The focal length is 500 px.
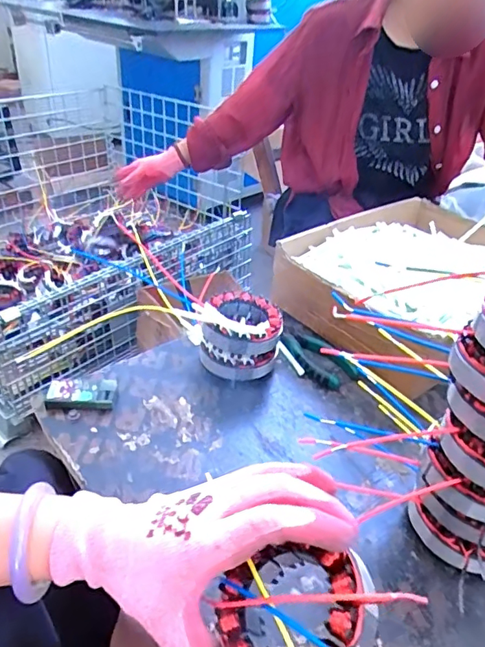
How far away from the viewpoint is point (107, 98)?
61.10 inches

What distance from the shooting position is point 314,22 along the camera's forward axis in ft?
2.952

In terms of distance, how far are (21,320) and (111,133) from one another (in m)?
0.865

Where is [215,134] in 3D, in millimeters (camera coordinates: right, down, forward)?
(-60, -417, 1102)

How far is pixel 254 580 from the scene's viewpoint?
0.285 meters

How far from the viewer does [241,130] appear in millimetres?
1092

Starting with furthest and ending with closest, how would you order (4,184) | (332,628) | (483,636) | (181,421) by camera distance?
(4,184), (181,421), (483,636), (332,628)

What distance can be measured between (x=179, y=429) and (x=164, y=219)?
1.173 meters

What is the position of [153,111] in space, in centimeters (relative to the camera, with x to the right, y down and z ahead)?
(-25.9, -61.3, 144.3)

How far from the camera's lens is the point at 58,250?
136.6cm

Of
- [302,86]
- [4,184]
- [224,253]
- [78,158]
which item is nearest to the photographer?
[302,86]

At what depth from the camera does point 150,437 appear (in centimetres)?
47.1

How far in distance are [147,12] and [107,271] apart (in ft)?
3.109

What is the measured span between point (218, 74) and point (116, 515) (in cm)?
180.7

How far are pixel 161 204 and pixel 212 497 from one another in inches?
53.99

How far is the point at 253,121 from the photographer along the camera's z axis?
103.4 cm

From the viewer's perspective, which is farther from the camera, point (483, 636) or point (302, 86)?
point (302, 86)

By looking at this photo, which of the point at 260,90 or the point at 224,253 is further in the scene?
the point at 224,253

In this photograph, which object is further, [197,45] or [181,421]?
[197,45]

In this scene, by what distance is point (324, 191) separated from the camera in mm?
1037

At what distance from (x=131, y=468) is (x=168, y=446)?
1.57 inches

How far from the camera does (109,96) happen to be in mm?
1556

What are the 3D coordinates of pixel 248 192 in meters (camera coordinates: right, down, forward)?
(0.026, -0.540, 2.061)
